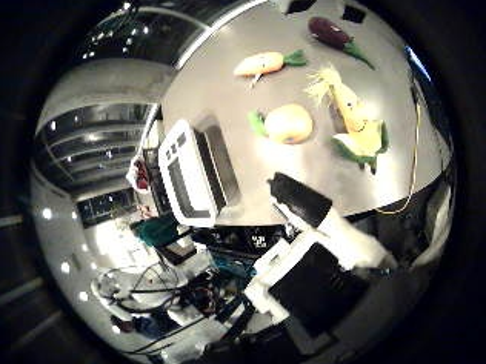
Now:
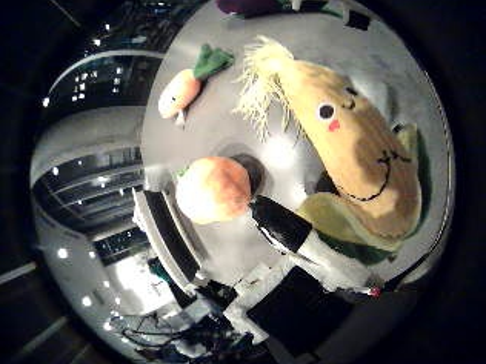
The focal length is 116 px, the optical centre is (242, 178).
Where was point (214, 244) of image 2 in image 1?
[253, 177]
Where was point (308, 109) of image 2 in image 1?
[344, 102]
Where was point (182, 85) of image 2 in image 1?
[273, 60]
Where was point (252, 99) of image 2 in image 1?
[316, 88]
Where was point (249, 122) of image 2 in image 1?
[311, 98]
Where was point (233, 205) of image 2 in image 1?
[310, 126]
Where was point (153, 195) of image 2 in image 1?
[199, 134]
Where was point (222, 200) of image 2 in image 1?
[308, 122]
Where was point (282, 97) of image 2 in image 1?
[330, 94]
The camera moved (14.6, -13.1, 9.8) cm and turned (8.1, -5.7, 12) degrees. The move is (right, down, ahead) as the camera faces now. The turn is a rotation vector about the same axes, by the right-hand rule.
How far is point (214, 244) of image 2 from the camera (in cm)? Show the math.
Match in image 1: (253, 177)
Lens distortion: too large to triangulate
Estimated depth ≈ 26.3 cm
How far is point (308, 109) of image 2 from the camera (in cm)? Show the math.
Match in image 1: (344, 102)
Lens distortion: too large to triangulate
Estimated depth ≈ 5.9 cm
